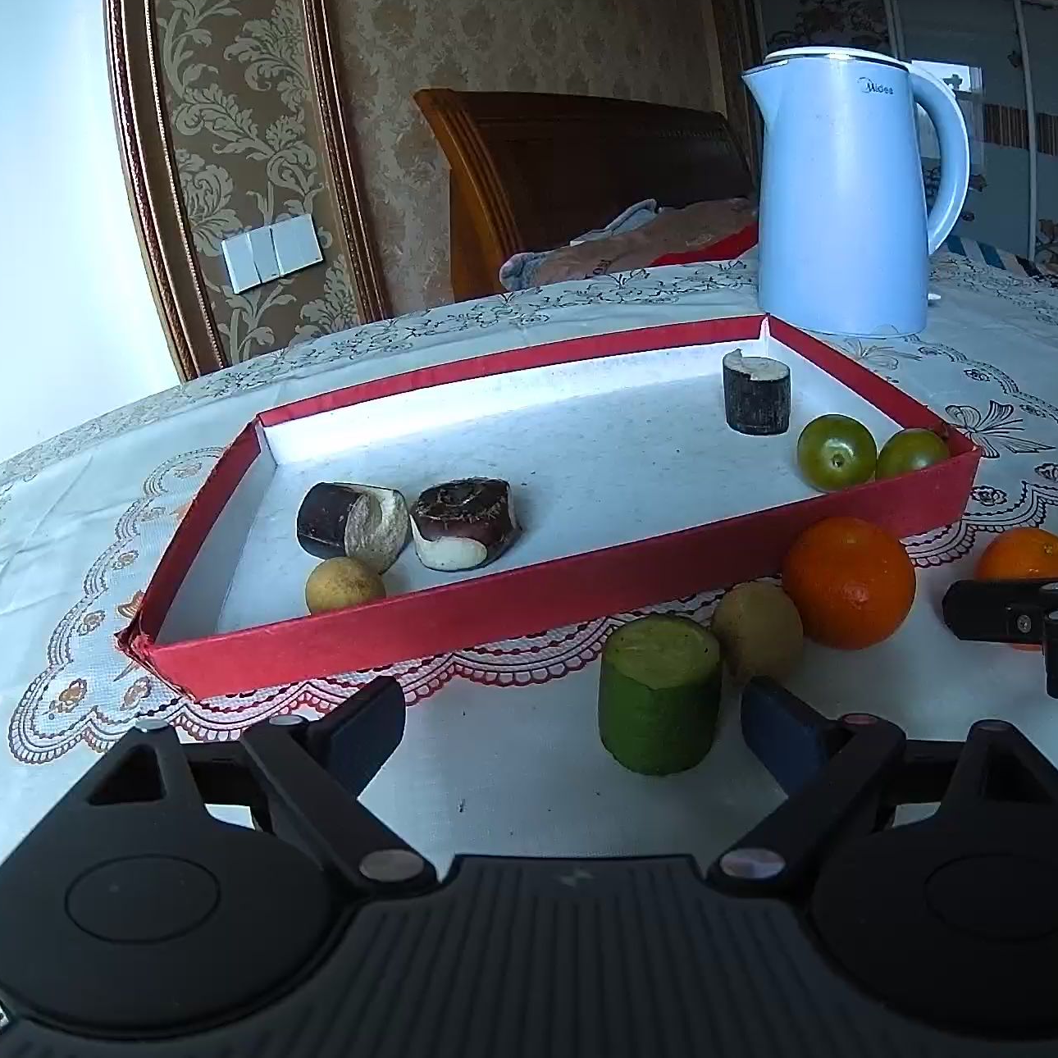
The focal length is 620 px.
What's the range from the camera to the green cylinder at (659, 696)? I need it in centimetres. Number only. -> 14.3
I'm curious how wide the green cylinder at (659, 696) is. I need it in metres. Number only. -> 0.031
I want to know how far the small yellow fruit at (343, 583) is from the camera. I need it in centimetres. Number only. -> 19.4
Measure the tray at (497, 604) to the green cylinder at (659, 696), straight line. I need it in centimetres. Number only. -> 6.3
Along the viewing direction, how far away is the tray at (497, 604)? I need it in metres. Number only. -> 0.185
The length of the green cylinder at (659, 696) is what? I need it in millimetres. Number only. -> 44
